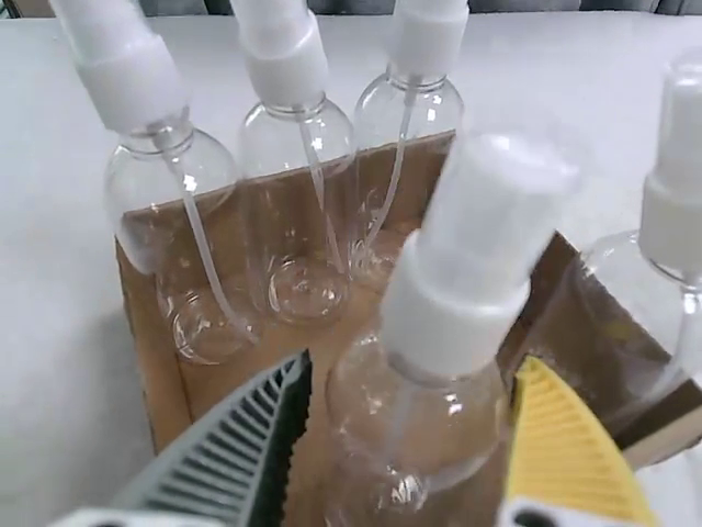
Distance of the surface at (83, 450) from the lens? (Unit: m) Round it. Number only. 0.18
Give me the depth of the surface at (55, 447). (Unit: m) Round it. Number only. 0.18
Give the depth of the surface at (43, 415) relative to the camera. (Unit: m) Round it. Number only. 0.18
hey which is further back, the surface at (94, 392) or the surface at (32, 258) surface at (32, 258)
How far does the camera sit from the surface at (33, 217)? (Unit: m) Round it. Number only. 0.23
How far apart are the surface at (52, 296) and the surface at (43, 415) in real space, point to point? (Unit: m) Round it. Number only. 0.05
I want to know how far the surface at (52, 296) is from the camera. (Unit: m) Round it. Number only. 0.21
